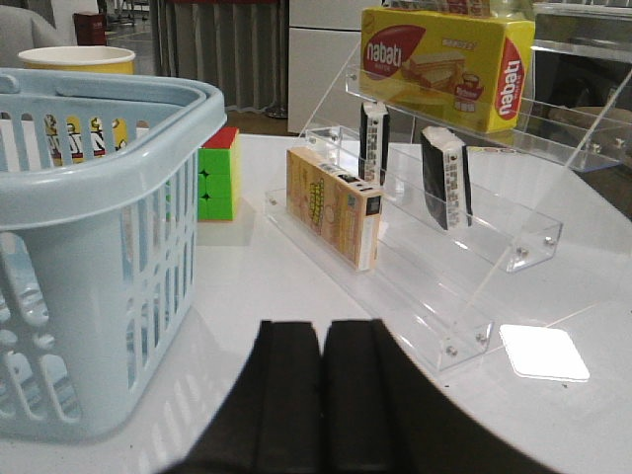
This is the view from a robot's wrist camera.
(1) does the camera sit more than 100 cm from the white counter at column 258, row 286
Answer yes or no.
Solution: no
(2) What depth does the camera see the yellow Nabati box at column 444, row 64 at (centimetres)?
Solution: approx. 44.8 cm
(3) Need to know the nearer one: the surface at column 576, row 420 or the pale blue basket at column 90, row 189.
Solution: the pale blue basket at column 90, row 189
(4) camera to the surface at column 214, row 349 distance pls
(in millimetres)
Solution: approx. 381 mm
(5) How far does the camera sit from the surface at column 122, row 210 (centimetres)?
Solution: approx. 24.3 cm
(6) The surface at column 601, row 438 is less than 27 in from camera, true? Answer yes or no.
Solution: yes
